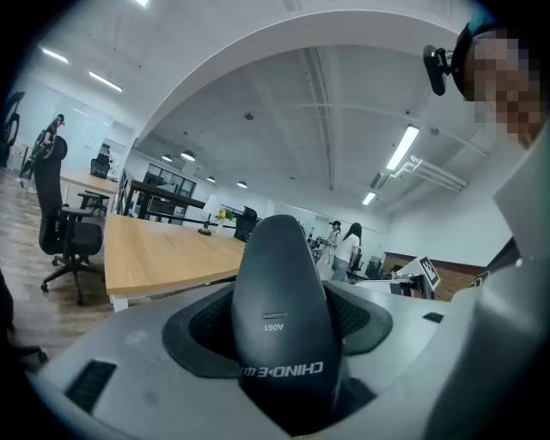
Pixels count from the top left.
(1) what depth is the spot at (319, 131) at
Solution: 2.65 metres.
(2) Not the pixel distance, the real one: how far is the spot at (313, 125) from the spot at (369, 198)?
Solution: 2.86 metres.
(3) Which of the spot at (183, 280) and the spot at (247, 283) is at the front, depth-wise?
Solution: The spot at (247, 283).
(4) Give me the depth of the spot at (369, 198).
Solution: 3.69 metres.
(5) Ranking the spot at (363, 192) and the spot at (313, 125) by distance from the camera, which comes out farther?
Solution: The spot at (363, 192).
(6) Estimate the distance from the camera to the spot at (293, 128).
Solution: 2.84 metres.
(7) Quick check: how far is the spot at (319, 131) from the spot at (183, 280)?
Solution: 3.51 metres.
